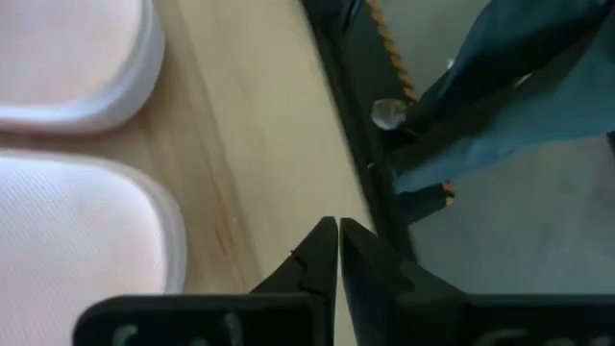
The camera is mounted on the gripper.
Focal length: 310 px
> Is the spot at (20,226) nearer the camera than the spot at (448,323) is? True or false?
False.
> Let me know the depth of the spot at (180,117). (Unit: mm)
Around 148 millimeters.
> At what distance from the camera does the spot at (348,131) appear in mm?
Around 172 millimeters.
